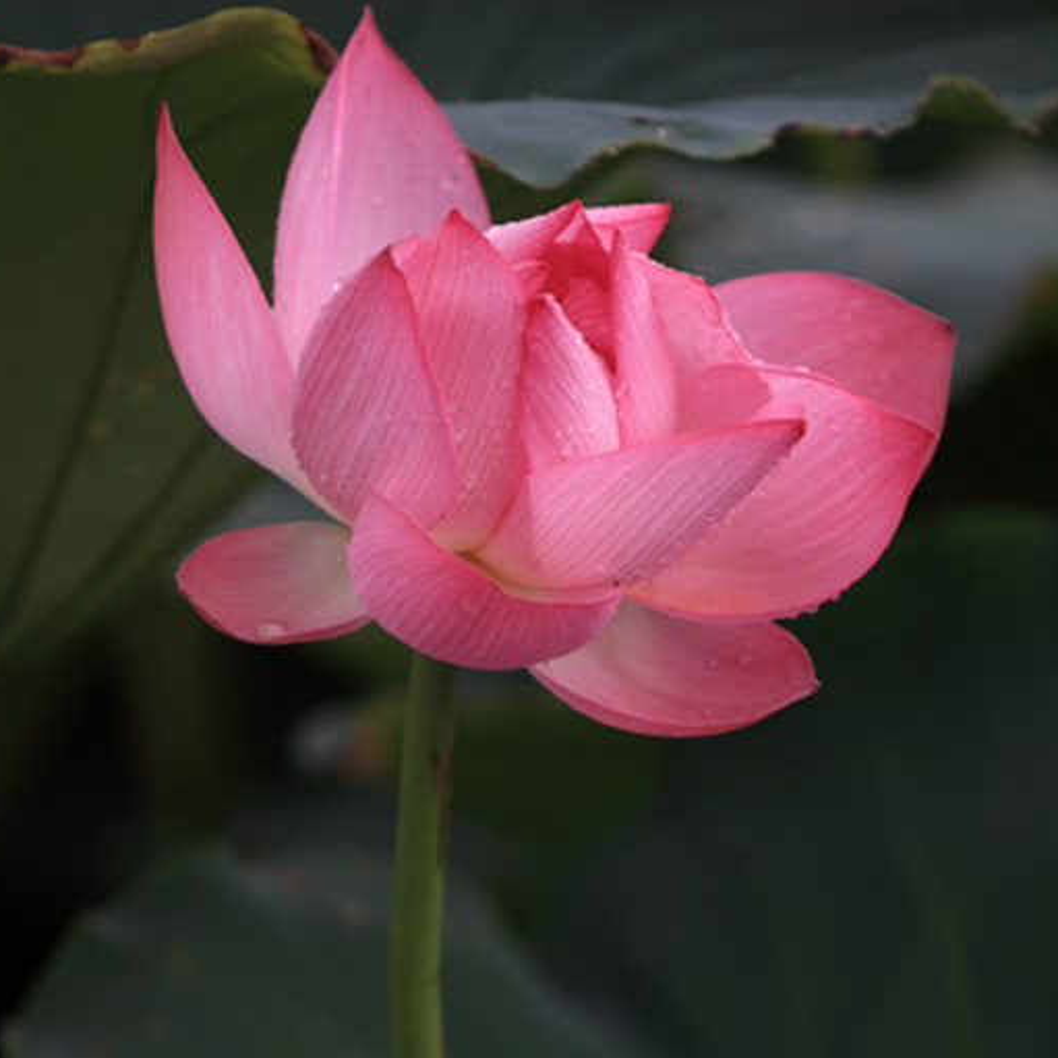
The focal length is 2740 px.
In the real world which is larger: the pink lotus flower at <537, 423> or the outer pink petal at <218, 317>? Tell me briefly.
bigger is the pink lotus flower
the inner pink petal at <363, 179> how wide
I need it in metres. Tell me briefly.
0.045 meters wide.
